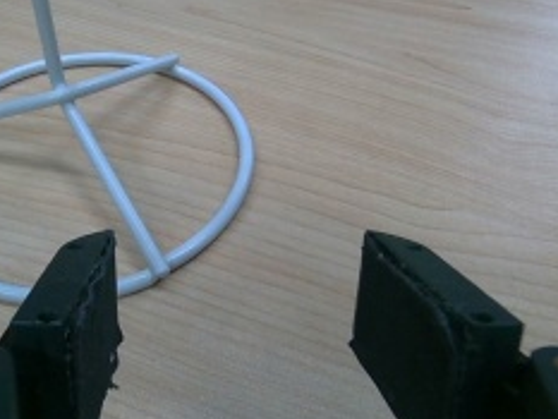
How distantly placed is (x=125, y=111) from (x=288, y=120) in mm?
70

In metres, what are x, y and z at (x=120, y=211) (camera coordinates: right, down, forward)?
(-0.053, 0.001, 0.169)

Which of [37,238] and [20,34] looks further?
[20,34]

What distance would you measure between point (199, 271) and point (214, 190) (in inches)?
1.47

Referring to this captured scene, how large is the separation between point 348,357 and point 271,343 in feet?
0.075

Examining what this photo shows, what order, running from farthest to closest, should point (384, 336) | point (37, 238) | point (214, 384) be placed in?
point (37, 238), point (214, 384), point (384, 336)

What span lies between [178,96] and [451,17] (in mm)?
155

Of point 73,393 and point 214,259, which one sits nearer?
point 73,393

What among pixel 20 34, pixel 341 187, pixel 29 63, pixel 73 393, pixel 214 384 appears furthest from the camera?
pixel 20 34

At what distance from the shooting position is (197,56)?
9.97 inches

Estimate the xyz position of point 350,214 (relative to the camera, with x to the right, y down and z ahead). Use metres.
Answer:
(0.025, 0.002, 0.196)

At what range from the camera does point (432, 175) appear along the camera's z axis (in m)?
0.214

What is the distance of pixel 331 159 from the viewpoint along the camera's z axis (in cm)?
21.4

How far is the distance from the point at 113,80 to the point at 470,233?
0.142 metres

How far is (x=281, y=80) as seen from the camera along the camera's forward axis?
0.245 metres

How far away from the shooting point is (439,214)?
20.1 centimetres

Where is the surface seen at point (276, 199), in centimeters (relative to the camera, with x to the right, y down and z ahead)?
(-0.2, -0.3, 19.7)

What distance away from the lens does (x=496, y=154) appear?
0.225m

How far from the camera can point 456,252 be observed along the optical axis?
0.190m

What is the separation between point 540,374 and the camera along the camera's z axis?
0.069m

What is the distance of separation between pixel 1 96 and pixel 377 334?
20.1cm

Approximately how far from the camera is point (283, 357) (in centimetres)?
15.5
